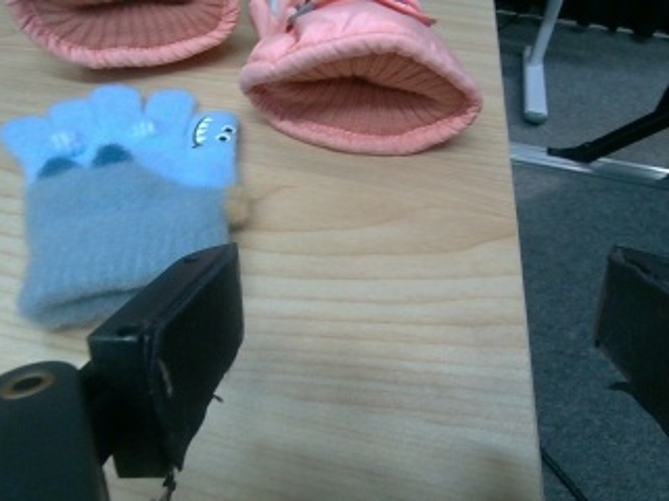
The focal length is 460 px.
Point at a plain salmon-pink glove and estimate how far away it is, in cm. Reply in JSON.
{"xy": [354, 78], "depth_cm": 19.3}
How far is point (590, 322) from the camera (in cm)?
90.6
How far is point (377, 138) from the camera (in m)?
0.198
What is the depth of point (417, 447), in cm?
11.6
